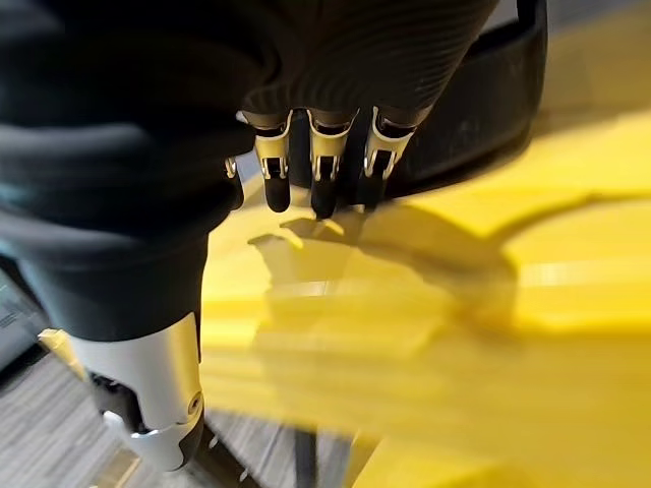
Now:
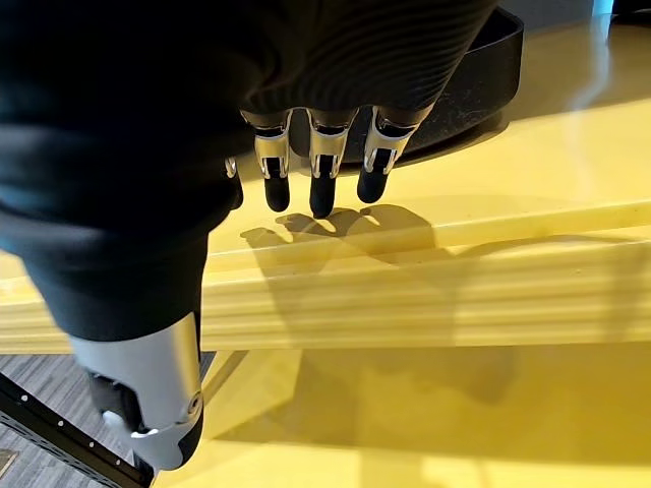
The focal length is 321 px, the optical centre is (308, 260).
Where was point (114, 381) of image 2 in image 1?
on the gripper
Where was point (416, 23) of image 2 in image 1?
on the gripper
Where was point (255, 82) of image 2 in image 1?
on the gripper
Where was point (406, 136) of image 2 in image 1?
on the gripper
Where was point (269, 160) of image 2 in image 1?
on the gripper
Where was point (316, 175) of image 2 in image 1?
on the gripper
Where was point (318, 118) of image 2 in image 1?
on the gripper
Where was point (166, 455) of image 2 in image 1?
on the gripper
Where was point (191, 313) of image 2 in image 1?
on the gripper
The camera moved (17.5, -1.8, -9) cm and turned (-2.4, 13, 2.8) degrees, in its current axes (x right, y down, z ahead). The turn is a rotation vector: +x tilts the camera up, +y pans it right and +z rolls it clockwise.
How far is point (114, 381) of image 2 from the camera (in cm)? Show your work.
In image 1: it moves with the camera, so can't triangulate
Depth by eye ≈ 7.6 cm
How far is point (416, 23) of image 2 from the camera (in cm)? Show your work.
In image 1: it moves with the camera, so can't triangulate
Depth by eye ≈ 6.6 cm
